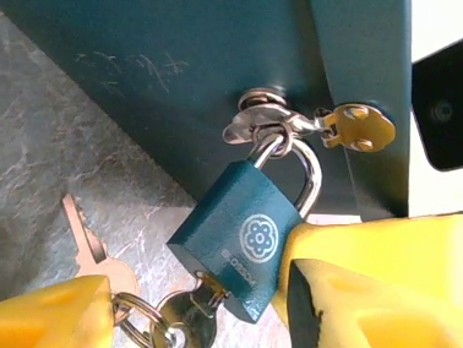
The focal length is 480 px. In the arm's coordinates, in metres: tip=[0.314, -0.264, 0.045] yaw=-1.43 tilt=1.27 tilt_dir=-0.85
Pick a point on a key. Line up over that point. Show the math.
Key: at (93, 260)
Spot straight below the gripper: (198, 286)
Gap right in the picture ≈ 0.015 m, after correcting for the viewing angle (in raw pixels, the point is left of the landing spot)
Gap up in the picture ≈ 0.000 m
Picture right, in the arm's axes = (cos(yaw), sin(yaw)) = (cos(-1.43), sin(-1.43)) = (0.140, -0.990)
Picture up, in the arm's axes = (-sin(yaw), cos(yaw)) = (0.990, 0.140)
Move = gap right × picture right + gap up × picture up = 0.015 × (0.140, -0.990) + 0.000 × (0.990, 0.140) = (0.002, -0.015) m
New position = tip + move = (0.314, -0.264) + (0.002, -0.015) = (0.316, -0.279) m
Length of the move = √(0.002² + (-0.015)²) = 0.015 m
Lined up already (within 0.02 m)? 0.015 < 0.02, so yes
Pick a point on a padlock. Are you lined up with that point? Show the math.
Padlock: at (229, 240)
Spot straight below the gripper: (198, 286)
Gap right in the picture ≈ 0.007 m
Gap up in the picture ≈ 0.008 m
Picture right, in the arm's axes = (cos(yaw), sin(yaw)) = (cos(-1.43), sin(-1.43)) = (0.140, -0.990)
Picture up, in the arm's axes = (-sin(yaw), cos(yaw)) = (0.990, 0.140)
Move = gap right × picture right + gap up × picture up = 0.007 × (0.140, -0.990) + 0.008 × (0.990, 0.140) = (0.009, -0.006) m
New position = tip + move = (0.314, -0.264) + (0.009, -0.006) = (0.323, -0.270) m
Length of the move = √(0.009² + (-0.006)²) = 0.011 m
Lined up (within 0.02 m)? 0.011 < 0.02, so yes
